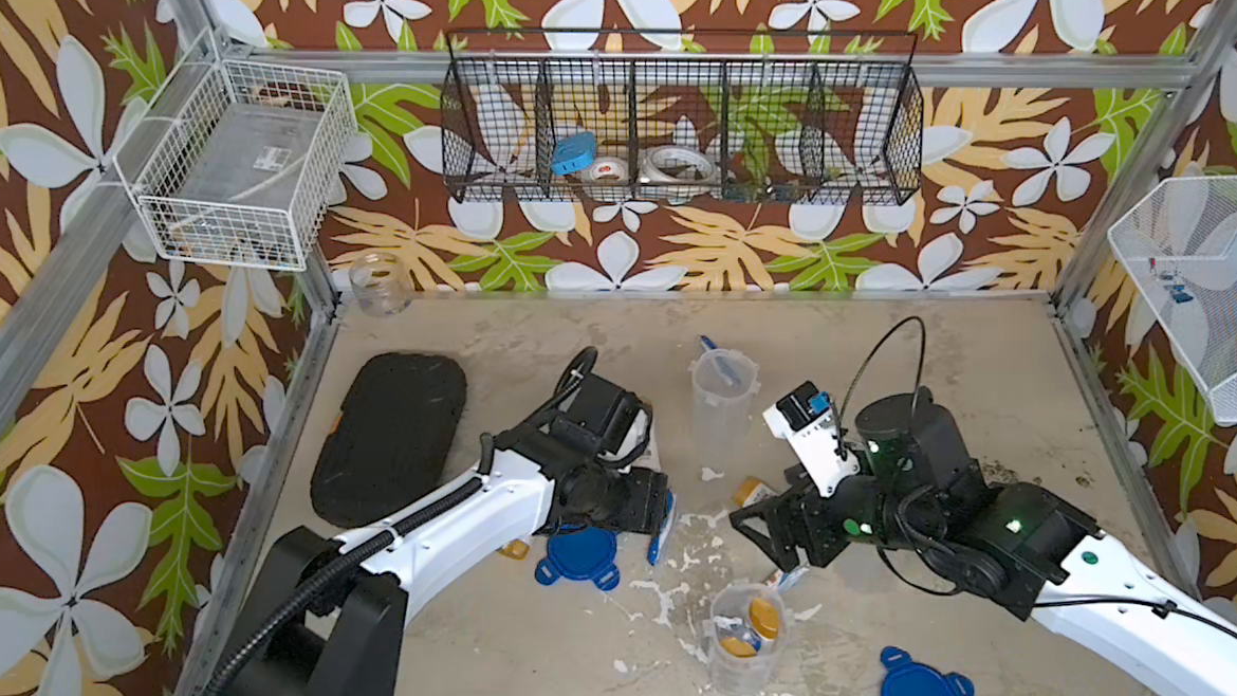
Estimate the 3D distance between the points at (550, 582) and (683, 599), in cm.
16.1
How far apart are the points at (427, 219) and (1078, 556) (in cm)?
97.1
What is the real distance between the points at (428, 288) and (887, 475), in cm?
90.7
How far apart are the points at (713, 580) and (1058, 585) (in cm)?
49.1
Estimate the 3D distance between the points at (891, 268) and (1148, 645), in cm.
84.6
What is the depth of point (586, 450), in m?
0.703
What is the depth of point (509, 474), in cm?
61.0
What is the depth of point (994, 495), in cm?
58.8
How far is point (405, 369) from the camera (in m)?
1.060
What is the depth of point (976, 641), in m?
0.893
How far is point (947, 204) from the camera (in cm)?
114.4
